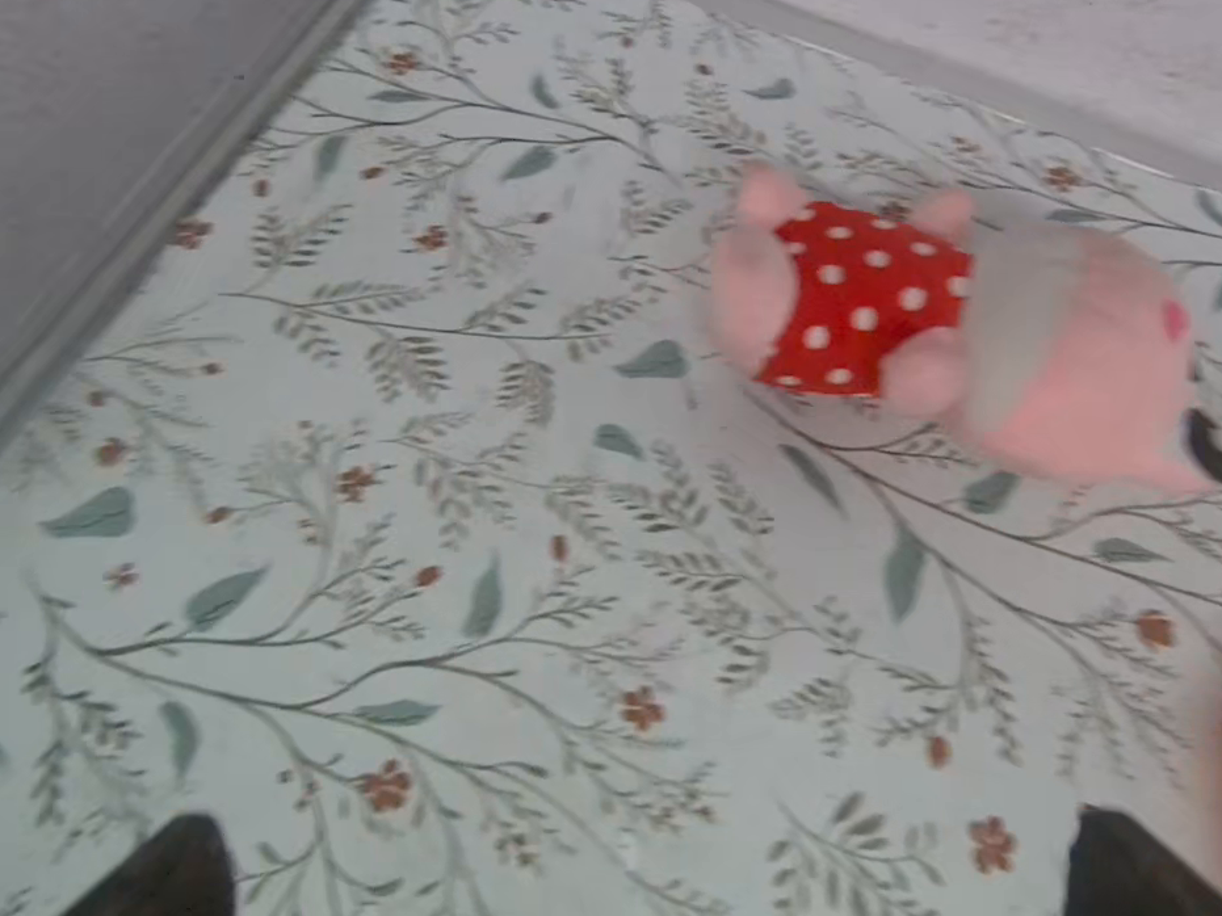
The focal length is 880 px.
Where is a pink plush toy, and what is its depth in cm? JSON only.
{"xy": [1034, 339], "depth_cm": 30.3}
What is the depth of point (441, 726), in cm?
30.9
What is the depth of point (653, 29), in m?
0.48
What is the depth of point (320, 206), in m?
0.41
